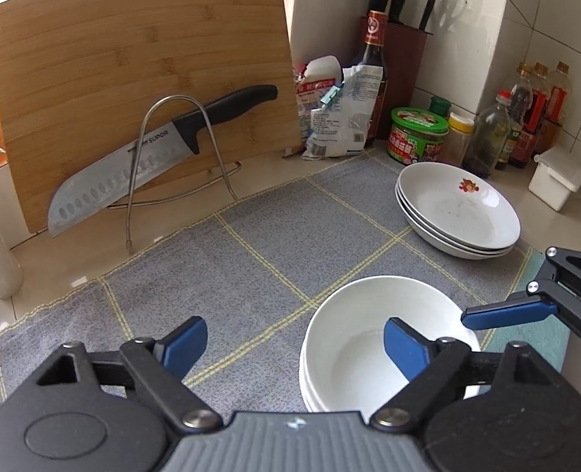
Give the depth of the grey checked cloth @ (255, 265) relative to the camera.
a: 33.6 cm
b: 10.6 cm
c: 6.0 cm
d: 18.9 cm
a: 33.6 cm
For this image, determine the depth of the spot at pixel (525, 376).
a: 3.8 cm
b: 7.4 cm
b: 7.4 cm
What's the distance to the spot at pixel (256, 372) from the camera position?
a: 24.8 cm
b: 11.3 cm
a: 24.8 cm
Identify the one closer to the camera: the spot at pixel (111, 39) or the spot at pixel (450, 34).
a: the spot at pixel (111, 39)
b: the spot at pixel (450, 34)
a: the spot at pixel (111, 39)
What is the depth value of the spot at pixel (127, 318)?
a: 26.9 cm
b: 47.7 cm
a: 26.9 cm
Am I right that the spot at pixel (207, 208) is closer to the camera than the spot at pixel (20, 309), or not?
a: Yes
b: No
b: No
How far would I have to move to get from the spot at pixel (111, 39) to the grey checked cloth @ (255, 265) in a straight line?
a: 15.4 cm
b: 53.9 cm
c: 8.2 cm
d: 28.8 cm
d: 28.8 cm
